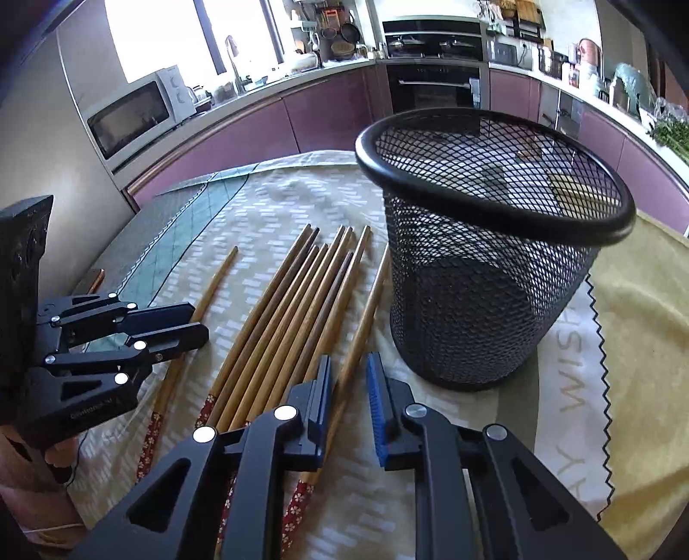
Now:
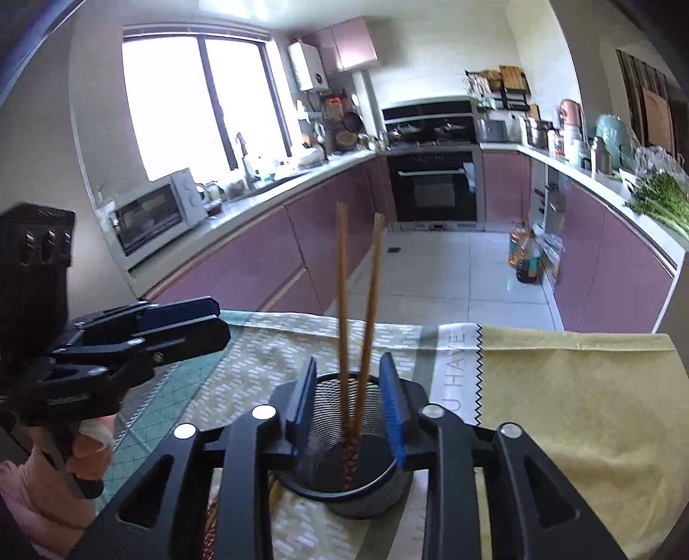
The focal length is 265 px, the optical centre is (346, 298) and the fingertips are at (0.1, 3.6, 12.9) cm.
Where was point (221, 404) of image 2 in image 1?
[221, 254]
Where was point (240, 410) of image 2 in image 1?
[249, 257]
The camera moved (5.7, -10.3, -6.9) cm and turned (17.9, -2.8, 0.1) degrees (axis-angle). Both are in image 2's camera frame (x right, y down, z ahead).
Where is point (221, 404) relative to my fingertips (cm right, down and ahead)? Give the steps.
In image 1: (221, 254)
Lens distortion: too large to triangulate
Estimated depth ≈ 28.7 cm
Right of the camera ≈ -15.6 cm
Down from the camera ≈ 13.3 cm
Offset = (right, down, depth) - fingertips = (-15.6, 13.3, 28.7) - (0.1, 3.6, 12.9) = (-15.7, 9.7, 15.8) cm
Between the fingers? no
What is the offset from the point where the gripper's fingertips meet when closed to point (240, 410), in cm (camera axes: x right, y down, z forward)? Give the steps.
In image 1: (249, 257)
Lens distortion: too large to triangulate
Estimated depth ≈ 27.5 cm
Right of the camera ≈ -12.4 cm
Down from the camera ≈ 13.3 cm
Offset = (right, down, depth) - fingertips = (-12.4, 13.3, 27.5) - (0.1, 3.6, 12.9) = (-12.5, 9.7, 14.6) cm
Between the fingers? no
